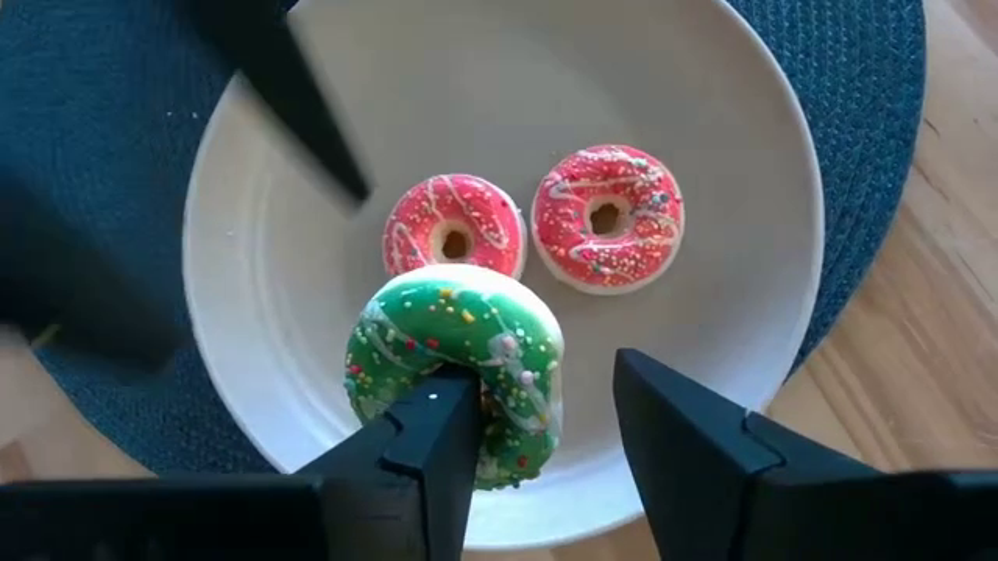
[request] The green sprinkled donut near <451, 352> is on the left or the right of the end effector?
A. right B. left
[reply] B
